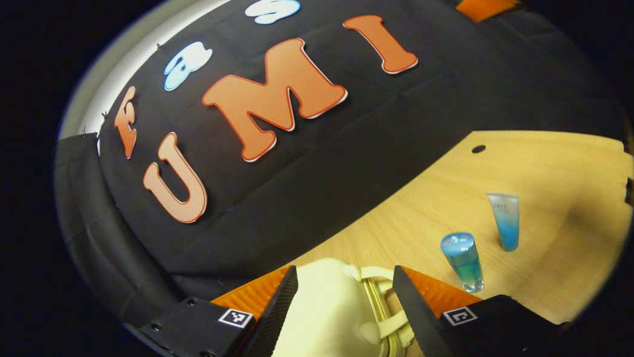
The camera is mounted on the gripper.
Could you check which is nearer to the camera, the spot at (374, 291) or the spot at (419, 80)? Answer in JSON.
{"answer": "spot at (374, 291)"}
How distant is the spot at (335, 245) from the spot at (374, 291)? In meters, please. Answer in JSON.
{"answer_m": 0.372}
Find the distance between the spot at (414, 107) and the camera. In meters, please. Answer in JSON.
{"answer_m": 0.540}
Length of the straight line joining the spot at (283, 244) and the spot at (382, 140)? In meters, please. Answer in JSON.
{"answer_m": 0.544}
